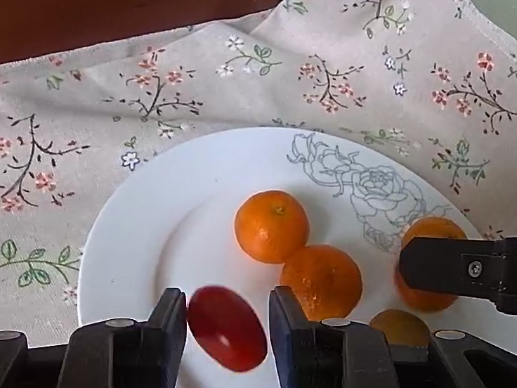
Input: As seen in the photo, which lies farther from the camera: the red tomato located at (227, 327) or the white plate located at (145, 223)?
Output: The white plate.
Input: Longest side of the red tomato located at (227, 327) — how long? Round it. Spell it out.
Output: One inch.
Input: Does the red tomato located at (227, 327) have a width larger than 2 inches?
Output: No.
